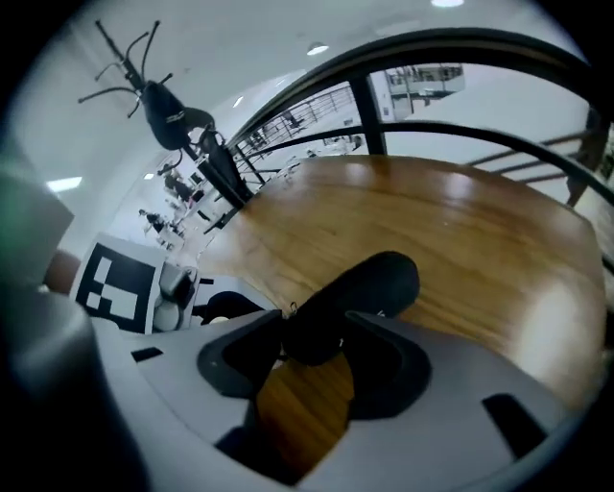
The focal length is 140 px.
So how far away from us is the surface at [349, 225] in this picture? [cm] The camera is 26.2 cm from the surface at [349, 225].
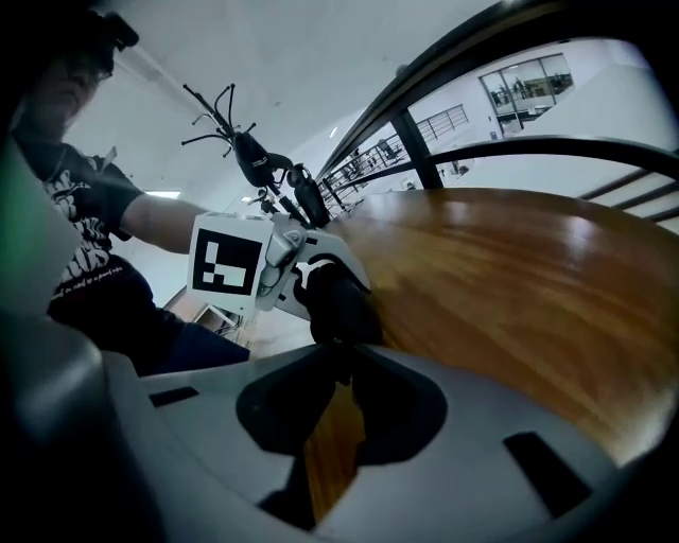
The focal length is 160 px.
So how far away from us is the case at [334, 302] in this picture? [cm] The camera is 15.7 cm from the case at [334, 302].
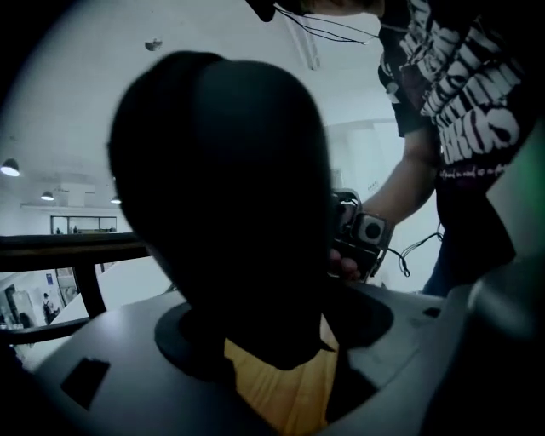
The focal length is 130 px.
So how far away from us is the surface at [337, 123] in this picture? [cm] The camera is 175.5 cm from the surface at [337, 123].
